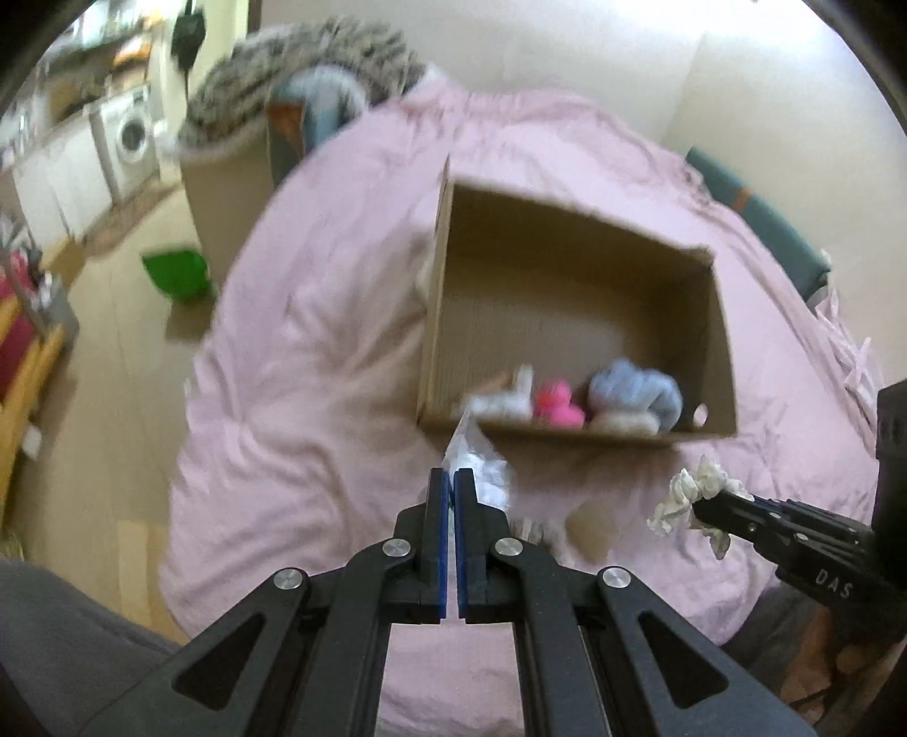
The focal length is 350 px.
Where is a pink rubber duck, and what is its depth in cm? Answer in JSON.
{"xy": [556, 406], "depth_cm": 27.6}
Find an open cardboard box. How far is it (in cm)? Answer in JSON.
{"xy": [720, 318], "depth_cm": 26.4}
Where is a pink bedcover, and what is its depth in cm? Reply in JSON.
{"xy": [340, 352], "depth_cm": 31.5}
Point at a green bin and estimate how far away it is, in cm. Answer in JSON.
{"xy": [176, 272], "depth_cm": 80.6}
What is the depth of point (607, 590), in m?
0.060
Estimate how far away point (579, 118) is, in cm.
107.8
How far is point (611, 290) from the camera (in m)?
0.357
